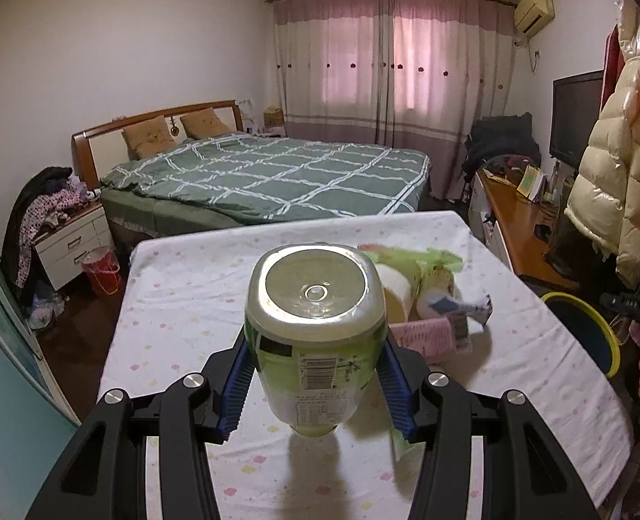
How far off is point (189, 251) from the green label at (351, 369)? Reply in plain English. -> The distance is about 38.0 cm.
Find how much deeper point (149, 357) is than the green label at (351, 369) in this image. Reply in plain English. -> Around 15.4 cm, I think.
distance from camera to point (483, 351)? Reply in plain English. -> Roughly 26.6 cm.
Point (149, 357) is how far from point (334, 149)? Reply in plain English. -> I get 213.9 cm.
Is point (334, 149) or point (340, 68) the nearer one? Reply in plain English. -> Closer: point (334, 149)
